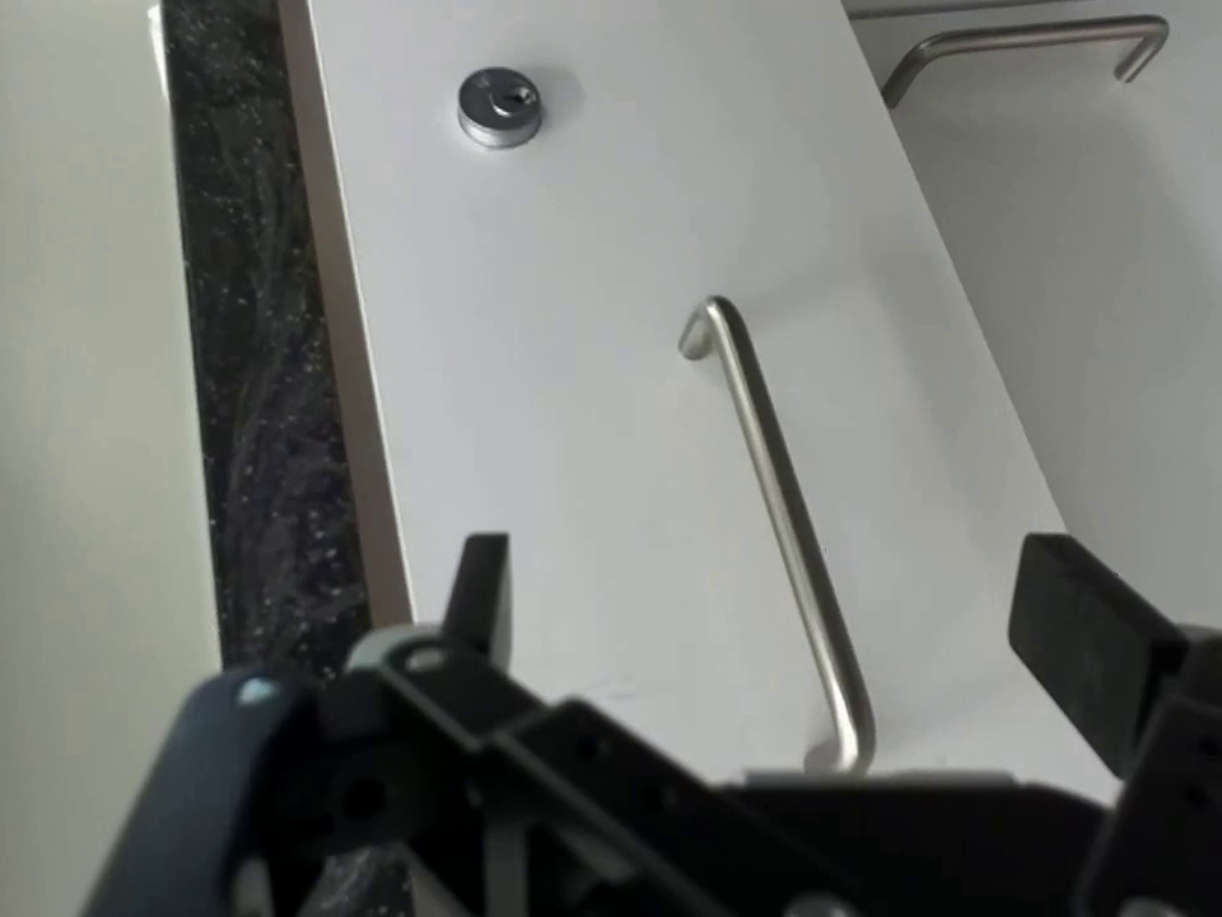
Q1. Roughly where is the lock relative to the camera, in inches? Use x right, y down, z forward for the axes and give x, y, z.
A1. [-0.9, -3.7, 9.7]

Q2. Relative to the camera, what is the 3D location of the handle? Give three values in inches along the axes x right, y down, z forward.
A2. [1.6, 0.4, 7.3]

